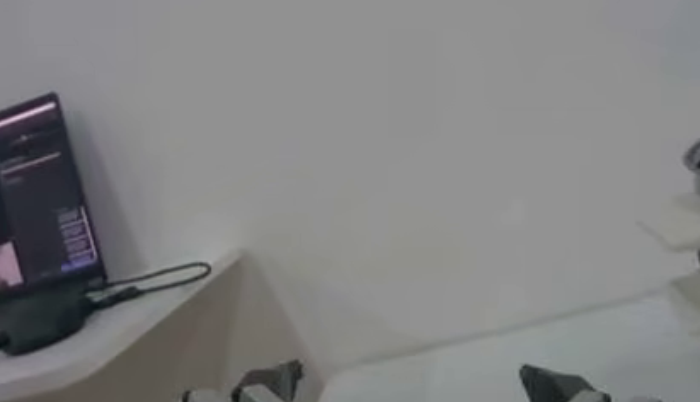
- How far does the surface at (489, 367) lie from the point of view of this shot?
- ~624 mm
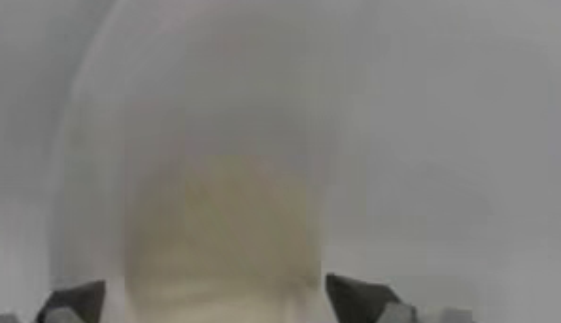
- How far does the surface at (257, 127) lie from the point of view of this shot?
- ~254 mm
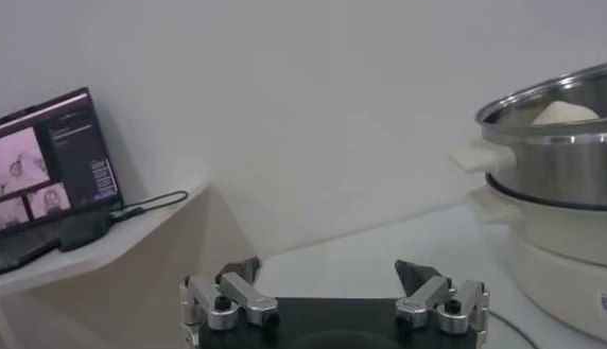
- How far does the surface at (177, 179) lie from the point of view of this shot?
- ~775 mm
